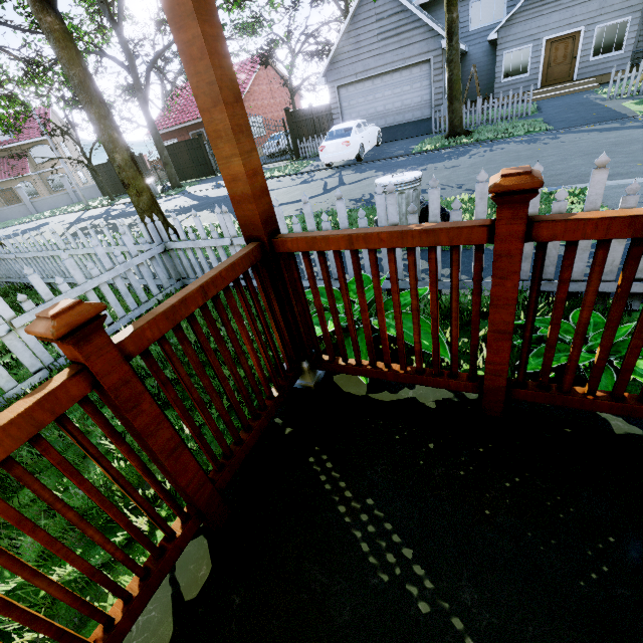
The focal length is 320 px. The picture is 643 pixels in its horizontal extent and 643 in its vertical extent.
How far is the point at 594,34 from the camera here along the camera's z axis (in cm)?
1616

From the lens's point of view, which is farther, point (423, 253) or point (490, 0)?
point (490, 0)

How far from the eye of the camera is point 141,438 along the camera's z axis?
1057 mm

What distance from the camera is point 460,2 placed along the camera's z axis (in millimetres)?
19500

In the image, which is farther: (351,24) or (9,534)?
(351,24)

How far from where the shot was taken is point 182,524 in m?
1.24

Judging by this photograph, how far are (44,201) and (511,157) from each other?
125 ft

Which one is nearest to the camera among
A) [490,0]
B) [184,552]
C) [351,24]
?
[184,552]

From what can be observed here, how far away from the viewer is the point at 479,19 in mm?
19609

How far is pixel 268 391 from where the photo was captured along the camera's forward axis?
1.68m

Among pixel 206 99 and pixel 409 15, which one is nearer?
pixel 206 99

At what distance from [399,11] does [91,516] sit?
20.9 metres

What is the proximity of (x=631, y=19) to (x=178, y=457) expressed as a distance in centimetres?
2580

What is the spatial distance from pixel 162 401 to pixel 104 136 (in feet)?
24.1

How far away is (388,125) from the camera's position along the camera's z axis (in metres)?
17.8

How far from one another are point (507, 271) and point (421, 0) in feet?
90.2

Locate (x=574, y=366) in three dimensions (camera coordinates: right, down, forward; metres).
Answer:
(1.01, 0.18, 1.28)

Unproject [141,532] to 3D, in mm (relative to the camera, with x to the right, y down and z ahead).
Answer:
(-606, 711, 1081)

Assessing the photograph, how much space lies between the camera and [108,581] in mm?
993

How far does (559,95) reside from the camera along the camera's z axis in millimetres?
16500

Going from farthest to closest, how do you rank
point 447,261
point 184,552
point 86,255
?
point 86,255, point 447,261, point 184,552

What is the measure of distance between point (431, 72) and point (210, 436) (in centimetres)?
1965

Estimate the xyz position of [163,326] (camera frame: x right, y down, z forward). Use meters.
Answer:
(-0.53, 0.02, 1.08)
